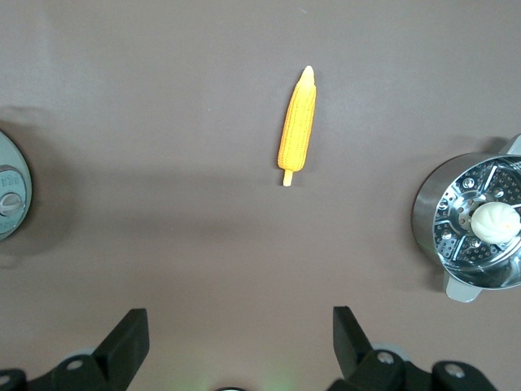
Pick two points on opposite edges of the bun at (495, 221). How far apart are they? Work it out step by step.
Actual size ≈ 7.5 cm
Opposite edges: (495, 202), (495, 243)
Size in the image = 243 - 202 = 41 px
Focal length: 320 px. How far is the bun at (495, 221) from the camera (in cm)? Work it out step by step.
Distance = focal length · actual size / size in the image = 320 · 7.5 / 41 = 58.5 cm
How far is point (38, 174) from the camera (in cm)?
59.6
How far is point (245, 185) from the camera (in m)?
0.59
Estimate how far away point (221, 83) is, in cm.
55.9
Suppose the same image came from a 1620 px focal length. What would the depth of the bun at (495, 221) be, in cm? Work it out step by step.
Distance = focal length · actual size / size in the image = 1620 · 7.5 / 41 = 296.3 cm
